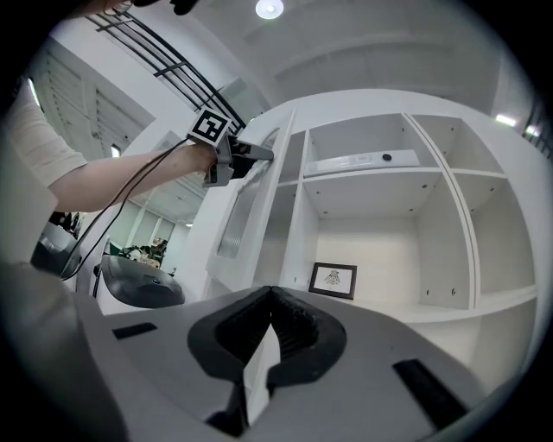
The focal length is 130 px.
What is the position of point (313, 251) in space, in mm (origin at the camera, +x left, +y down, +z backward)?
(-132, 106, -442)

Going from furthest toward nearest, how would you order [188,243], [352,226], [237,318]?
[188,243], [352,226], [237,318]

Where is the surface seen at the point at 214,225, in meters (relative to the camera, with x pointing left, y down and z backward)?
(0.476, 0.034, -0.966)

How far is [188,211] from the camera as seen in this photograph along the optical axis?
12.462ft

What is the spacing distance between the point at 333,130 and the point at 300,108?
126.4 centimetres

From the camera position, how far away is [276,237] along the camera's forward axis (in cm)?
60.2

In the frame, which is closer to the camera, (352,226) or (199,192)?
(352,226)

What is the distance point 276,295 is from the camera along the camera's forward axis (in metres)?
0.095

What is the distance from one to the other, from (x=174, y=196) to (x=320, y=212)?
3892 mm

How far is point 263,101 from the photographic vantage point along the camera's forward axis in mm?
2415

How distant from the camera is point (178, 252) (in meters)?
4.930

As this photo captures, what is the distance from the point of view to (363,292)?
336 mm

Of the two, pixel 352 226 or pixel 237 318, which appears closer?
pixel 237 318

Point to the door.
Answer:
[251,203]

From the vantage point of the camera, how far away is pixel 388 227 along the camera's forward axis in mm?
378

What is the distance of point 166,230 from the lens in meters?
5.029

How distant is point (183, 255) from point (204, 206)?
1.759 feet

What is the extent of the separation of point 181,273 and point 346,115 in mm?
1897
